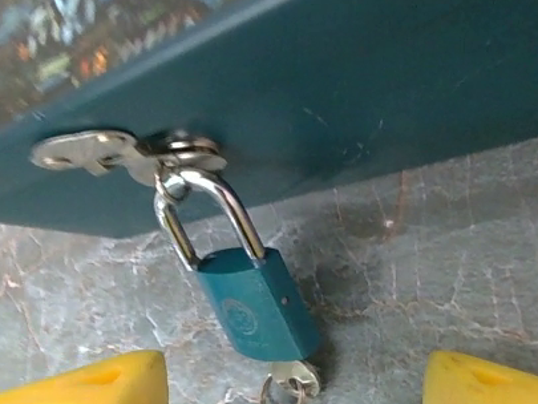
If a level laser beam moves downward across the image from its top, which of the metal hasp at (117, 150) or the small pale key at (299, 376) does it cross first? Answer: the metal hasp
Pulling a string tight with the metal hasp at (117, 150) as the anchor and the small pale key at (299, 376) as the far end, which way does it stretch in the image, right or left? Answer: right
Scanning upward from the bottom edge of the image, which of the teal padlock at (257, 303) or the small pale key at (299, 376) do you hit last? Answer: the teal padlock
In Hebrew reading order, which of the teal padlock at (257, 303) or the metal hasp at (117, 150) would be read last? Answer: the metal hasp
